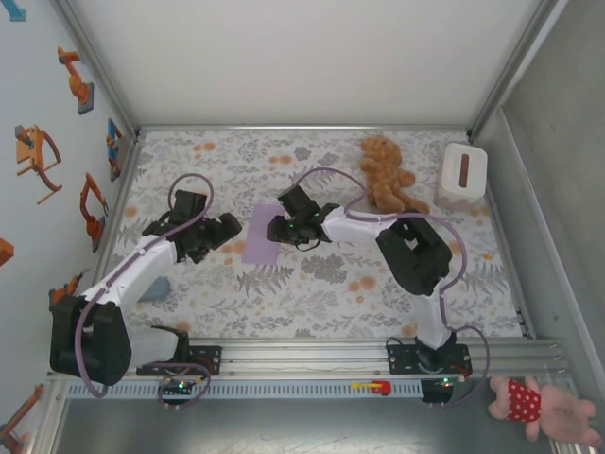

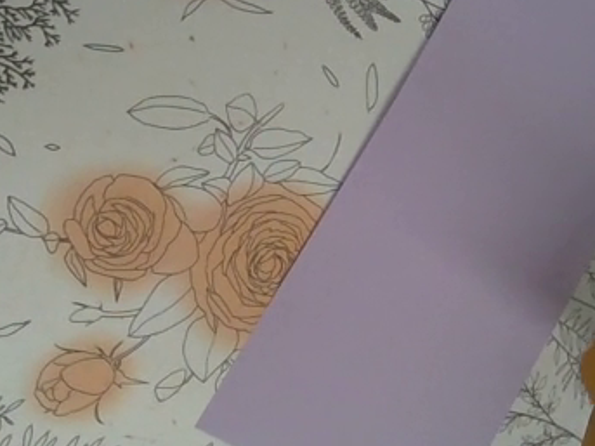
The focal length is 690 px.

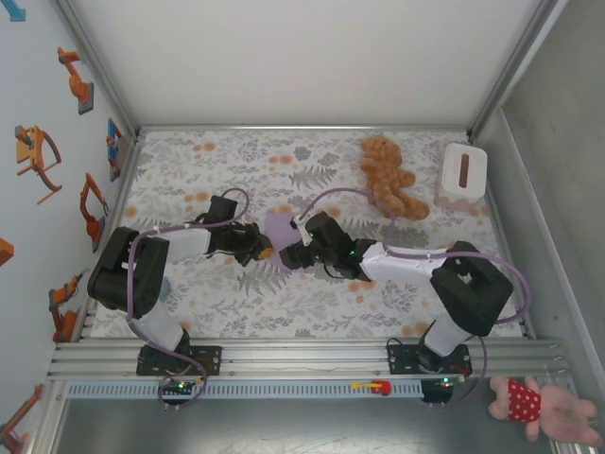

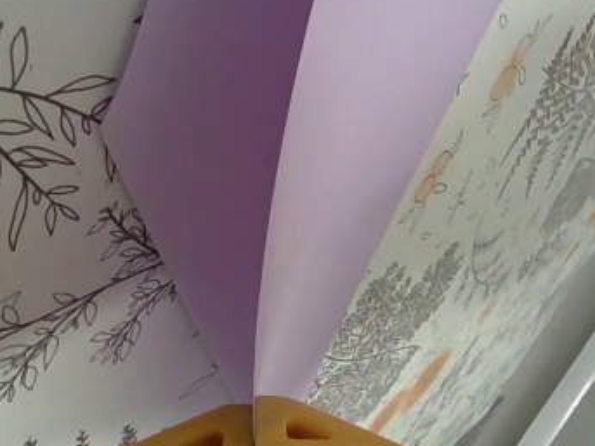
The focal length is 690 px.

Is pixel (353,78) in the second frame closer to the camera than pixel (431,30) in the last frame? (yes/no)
No
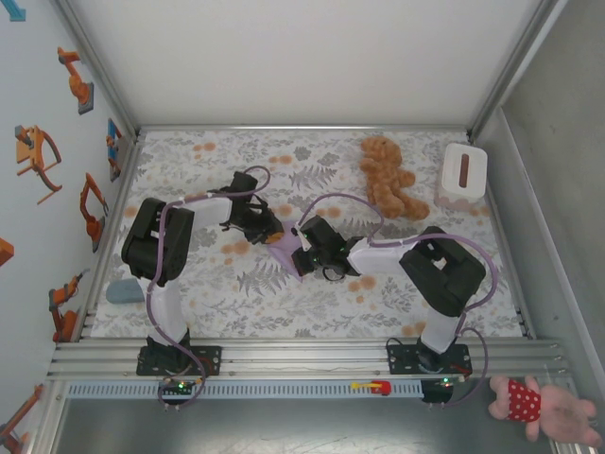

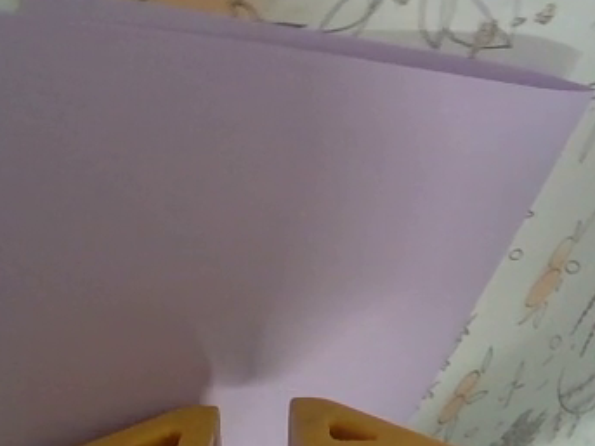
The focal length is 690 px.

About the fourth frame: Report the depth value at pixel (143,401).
13cm
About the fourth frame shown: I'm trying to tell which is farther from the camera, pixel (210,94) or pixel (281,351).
Pixel (281,351)
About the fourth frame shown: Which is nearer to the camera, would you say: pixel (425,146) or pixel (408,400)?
Pixel (425,146)
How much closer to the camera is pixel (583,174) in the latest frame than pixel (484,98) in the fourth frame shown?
4cm
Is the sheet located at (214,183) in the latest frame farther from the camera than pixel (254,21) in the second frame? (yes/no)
No
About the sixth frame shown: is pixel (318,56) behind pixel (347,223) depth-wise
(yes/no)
No
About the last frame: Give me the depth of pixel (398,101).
9cm
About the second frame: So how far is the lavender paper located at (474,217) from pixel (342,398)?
7cm
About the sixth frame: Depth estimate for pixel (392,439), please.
8cm
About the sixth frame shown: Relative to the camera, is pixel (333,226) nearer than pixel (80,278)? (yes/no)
No
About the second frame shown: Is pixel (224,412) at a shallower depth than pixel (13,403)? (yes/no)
No
